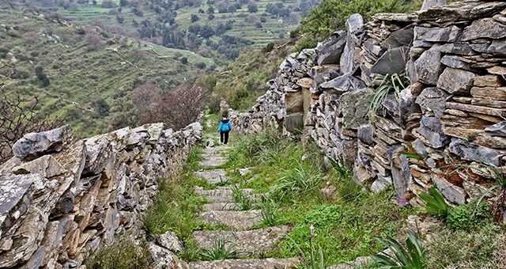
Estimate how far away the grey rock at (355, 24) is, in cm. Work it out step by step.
Opposite edges: (354, 13), (354, 32)
Real size ≈ 31.4 cm
Size in the image = 32 - 13 = 19 px
Focal length ≈ 400 px
Depth = focal length · real size / size in the image = 400 · 31.4 / 19 = 661.1 cm
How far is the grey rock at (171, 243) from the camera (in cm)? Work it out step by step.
Opposite edges: (156, 235), (183, 249)
Real size ≈ 34.0 cm
Size in the image = √((183 - 156)² + (249 - 235)²) = 30 px
Depth = focal length · real size / size in the image = 400 · 34.0 / 30 = 453.3 cm
